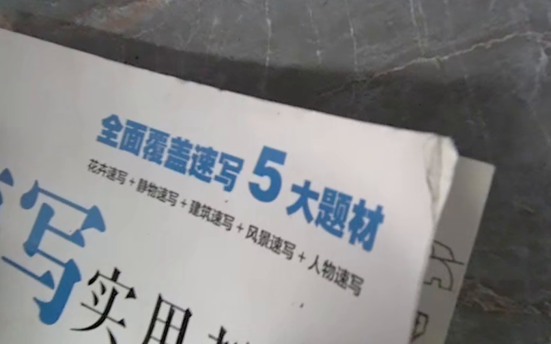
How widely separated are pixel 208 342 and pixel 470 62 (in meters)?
0.10

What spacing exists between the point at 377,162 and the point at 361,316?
0.103 feet

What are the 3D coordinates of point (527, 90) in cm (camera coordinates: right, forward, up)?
(6.7, 11.3, 2.0)

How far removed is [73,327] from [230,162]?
0.07 metres

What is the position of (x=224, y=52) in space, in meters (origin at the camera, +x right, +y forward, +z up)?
(-0.015, 0.157, 0.036)

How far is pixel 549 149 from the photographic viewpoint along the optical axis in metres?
0.11

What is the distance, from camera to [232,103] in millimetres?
126

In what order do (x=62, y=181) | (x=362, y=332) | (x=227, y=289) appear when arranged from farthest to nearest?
(x=62, y=181) → (x=227, y=289) → (x=362, y=332)

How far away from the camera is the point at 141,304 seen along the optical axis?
0.432 feet

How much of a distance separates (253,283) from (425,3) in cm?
8.7

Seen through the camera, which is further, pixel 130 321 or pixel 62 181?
pixel 62 181

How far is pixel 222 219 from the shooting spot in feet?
0.40

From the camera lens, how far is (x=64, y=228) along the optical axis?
151mm

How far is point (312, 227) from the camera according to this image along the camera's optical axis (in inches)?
4.18

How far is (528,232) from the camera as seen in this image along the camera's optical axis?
0.353 ft

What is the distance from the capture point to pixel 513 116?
0.373 ft

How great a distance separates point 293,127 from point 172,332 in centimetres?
5.9

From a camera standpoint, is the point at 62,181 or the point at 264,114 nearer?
the point at 264,114

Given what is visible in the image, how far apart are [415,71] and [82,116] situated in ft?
0.34

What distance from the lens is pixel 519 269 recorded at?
0.350ft

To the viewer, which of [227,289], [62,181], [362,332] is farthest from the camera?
[62,181]

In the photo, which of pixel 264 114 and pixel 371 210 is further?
pixel 264 114

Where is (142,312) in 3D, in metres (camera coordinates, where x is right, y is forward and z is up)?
(-0.035, 0.131, -0.036)
